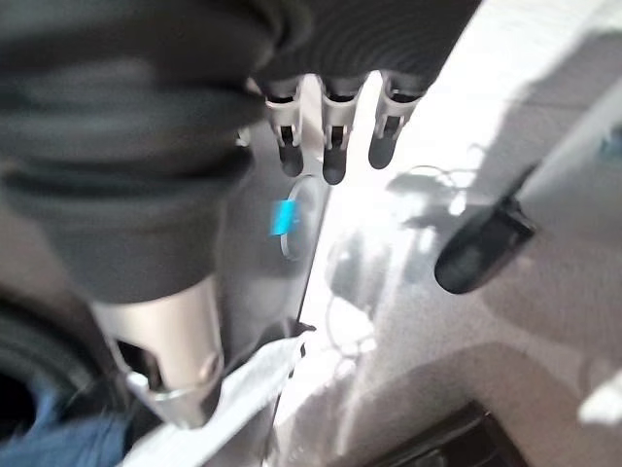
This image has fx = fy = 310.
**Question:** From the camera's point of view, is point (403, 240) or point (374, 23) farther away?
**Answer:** point (403, 240)

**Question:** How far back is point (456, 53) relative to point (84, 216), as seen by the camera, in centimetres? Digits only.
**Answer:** 39

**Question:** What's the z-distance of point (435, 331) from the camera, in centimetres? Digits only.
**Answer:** 46

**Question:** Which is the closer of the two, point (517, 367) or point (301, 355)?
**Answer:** point (517, 367)

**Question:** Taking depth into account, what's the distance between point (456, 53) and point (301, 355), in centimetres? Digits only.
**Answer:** 53

